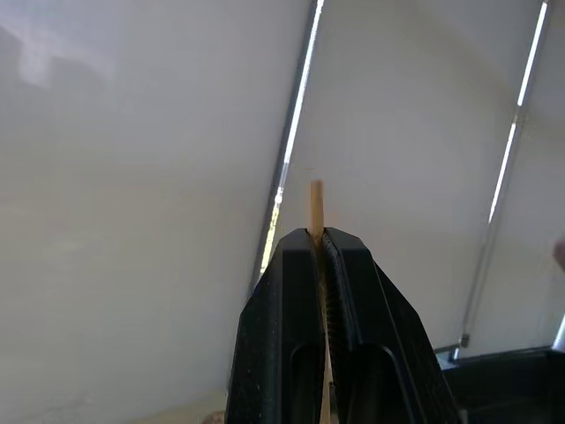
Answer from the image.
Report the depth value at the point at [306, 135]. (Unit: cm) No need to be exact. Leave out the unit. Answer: 78
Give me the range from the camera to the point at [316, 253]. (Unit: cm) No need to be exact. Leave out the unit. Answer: 9
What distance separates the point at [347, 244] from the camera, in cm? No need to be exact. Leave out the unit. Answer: 8
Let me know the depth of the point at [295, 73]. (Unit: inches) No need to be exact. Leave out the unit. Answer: 29
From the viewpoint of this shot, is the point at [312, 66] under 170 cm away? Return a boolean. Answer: true
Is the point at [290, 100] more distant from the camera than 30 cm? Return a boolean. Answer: true
